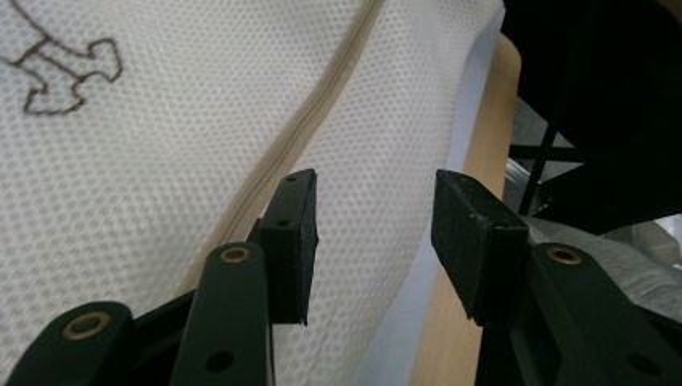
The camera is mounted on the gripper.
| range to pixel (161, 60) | 16.3 centimetres |
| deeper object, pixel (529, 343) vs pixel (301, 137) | Pixel (301, 137) |
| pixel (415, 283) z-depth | 18.8 centimetres |
